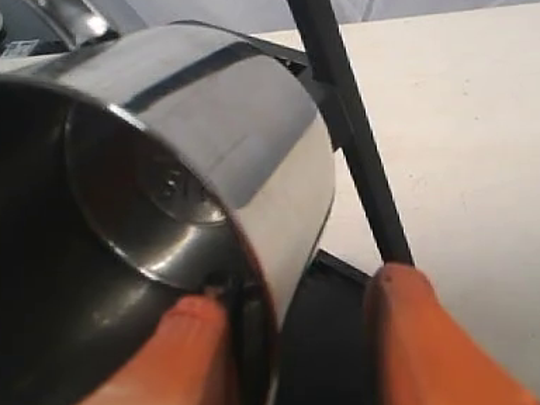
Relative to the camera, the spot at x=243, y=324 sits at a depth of 11.4 centimeters.
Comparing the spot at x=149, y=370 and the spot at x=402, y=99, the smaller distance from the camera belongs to the spot at x=149, y=370.
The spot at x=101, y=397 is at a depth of 8.0 centimeters.
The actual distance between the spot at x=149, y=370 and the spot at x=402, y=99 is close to 43.1 centimeters.
